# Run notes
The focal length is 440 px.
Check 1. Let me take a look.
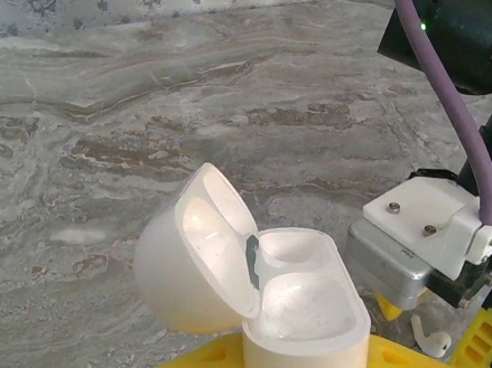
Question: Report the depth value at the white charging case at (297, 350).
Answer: Approx. 62 millimeters

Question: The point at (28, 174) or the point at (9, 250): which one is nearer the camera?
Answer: The point at (9, 250)

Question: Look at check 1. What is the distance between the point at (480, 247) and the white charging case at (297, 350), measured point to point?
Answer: Approx. 117 millimeters

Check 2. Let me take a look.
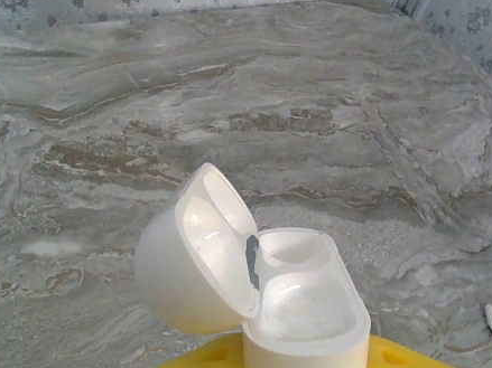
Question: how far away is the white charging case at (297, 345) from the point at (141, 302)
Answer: Approx. 231 millimeters

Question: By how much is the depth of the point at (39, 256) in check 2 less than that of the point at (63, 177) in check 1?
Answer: 52 millimeters

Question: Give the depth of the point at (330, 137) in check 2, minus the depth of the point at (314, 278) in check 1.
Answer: 366 millimeters

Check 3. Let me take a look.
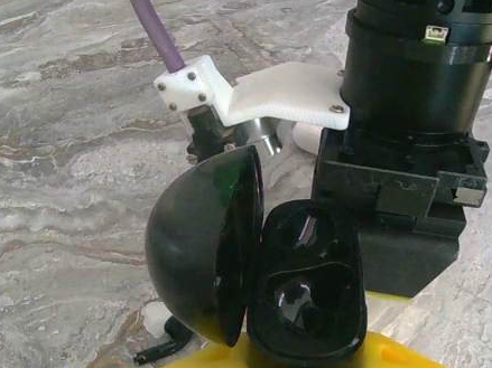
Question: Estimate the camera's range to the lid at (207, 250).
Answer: Approx. 66 millimeters

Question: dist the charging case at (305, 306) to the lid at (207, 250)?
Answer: Approx. 24 millimeters

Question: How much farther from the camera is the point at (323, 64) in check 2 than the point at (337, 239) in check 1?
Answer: 209 millimeters

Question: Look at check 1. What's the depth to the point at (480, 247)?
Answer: Approx. 150 millimeters

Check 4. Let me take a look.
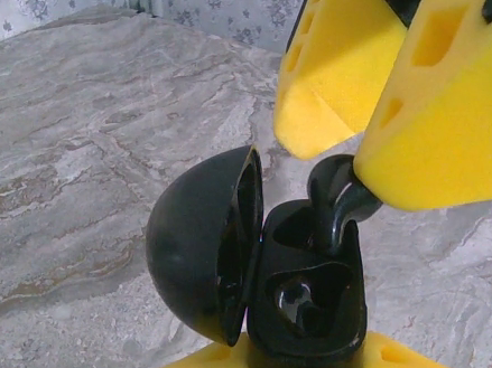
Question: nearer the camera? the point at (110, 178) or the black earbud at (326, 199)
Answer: The black earbud at (326, 199)

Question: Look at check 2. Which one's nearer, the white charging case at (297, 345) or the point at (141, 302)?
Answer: The white charging case at (297, 345)

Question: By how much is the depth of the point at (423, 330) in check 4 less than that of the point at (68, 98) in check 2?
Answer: 92 millimeters

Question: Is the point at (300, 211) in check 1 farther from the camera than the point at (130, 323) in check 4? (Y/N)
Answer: Y

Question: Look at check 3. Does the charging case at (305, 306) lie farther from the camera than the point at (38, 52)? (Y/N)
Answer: N

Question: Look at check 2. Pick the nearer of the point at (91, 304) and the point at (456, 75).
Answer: The point at (91, 304)

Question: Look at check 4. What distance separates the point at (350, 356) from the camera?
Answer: Approx. 65 millimeters

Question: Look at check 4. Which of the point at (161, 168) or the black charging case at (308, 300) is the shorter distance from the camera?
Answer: The black charging case at (308, 300)

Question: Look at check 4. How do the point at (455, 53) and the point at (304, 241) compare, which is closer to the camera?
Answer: The point at (455, 53)

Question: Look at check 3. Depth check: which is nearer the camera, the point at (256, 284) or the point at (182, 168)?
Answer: The point at (256, 284)

